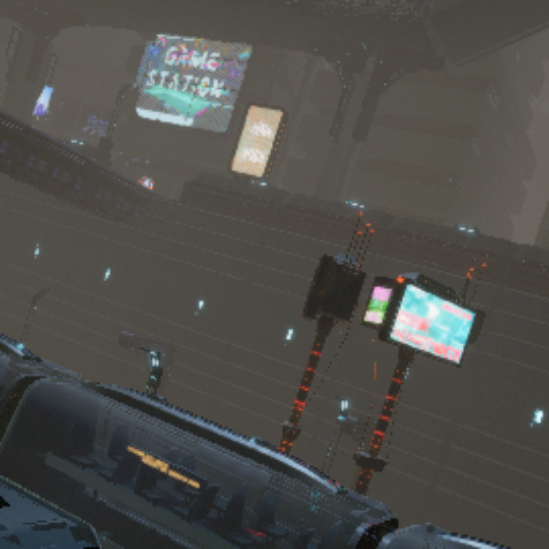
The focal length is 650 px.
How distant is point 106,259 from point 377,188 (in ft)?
56.2

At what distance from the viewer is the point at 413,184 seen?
41582 millimetres

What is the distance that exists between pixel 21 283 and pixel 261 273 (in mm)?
16501

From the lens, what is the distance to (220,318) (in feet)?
110

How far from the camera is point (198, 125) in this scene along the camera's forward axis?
167 ft

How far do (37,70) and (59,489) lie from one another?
4110 centimetres

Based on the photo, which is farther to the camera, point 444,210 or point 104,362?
point 444,210

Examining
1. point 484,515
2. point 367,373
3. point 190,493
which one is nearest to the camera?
point 190,493

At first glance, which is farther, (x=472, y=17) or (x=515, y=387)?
(x=472, y=17)

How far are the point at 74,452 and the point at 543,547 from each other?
18.9 meters

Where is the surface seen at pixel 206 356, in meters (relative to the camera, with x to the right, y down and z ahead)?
(-3.37, 4.29, 33.23)

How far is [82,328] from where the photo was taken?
3779cm

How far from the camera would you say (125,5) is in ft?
148

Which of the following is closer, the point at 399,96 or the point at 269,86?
the point at 399,96

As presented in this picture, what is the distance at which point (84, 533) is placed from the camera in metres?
12.3

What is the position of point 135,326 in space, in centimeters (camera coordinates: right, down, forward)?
(-739, 301, 3622)

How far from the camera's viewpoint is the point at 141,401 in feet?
44.1

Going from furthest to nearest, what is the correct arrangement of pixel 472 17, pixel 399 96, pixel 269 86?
pixel 269 86 → pixel 399 96 → pixel 472 17

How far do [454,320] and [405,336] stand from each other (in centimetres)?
153

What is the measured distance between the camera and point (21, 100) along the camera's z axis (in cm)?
5109

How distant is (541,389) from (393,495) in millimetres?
7820

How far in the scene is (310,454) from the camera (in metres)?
29.4

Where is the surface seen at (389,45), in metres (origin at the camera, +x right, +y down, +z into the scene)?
(6.19, -11.61, 36.43)
